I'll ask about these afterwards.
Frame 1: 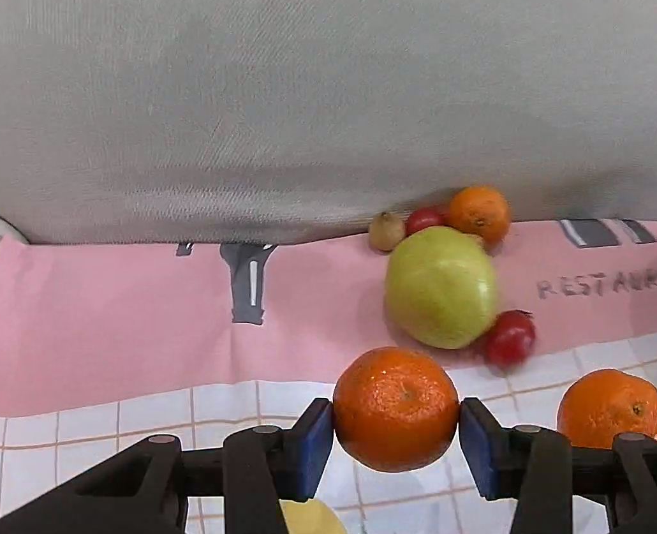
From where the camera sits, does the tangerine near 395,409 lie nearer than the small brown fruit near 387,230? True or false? true
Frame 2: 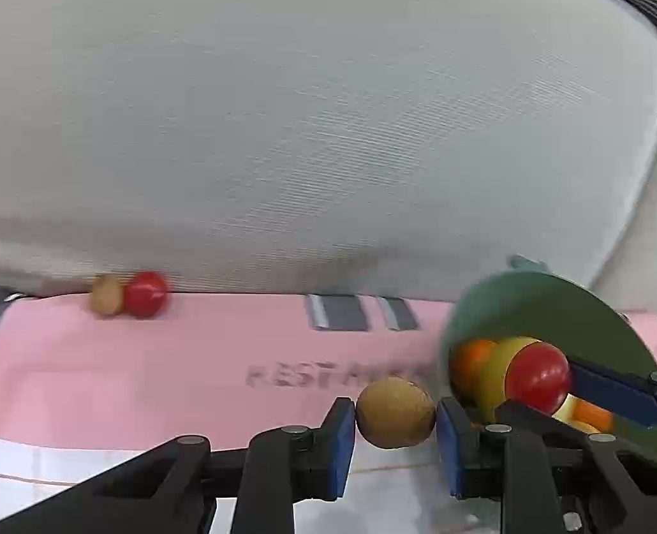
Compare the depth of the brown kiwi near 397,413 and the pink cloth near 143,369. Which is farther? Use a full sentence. Of the brown kiwi near 397,413 and the pink cloth near 143,369, the one with the larger depth is the pink cloth.
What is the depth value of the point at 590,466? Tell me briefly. The point at 590,466 sits 2.9 inches from the camera.
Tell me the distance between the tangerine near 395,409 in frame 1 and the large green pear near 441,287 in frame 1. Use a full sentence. The distance of the tangerine near 395,409 in frame 1 from the large green pear near 441,287 in frame 1 is about 4.8 inches.
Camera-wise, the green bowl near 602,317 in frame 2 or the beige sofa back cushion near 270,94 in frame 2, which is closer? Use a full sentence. Depth-wise, of the green bowl near 602,317 in frame 2 and the beige sofa back cushion near 270,94 in frame 2, the nearer is the beige sofa back cushion.
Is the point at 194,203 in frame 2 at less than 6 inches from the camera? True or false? false
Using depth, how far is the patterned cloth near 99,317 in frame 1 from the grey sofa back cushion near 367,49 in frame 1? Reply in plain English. Straight-line distance, the patterned cloth near 99,317 in frame 1 to the grey sofa back cushion near 367,49 in frame 1: 9.3 inches.
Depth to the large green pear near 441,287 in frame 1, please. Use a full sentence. Looking through the camera, the large green pear near 441,287 in frame 1 is about 9.5 inches away.
